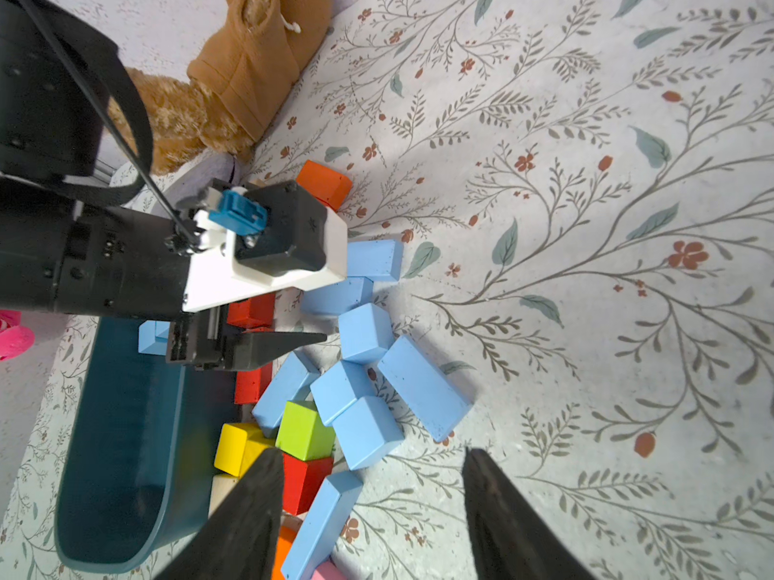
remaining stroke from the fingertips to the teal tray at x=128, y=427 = 17.7 centimeters
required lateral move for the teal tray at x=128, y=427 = Left
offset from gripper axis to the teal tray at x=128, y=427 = Left 26.0 centimeters / down 18.9 centimeters
